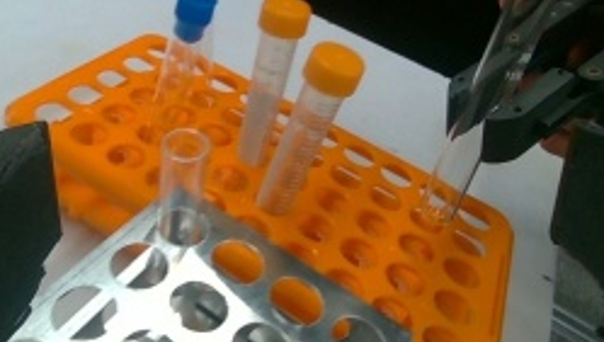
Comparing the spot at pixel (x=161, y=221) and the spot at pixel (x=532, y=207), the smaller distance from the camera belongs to the spot at pixel (x=161, y=221).
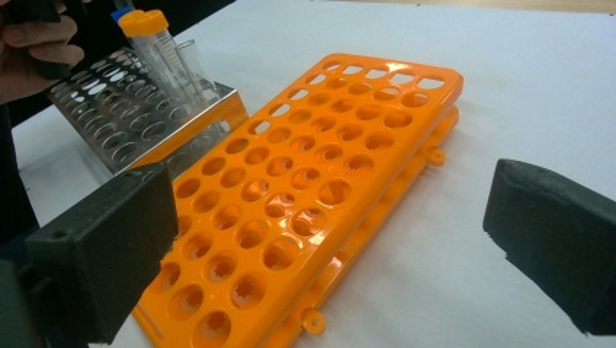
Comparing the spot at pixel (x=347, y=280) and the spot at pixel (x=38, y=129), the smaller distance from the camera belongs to the spot at pixel (x=347, y=280).
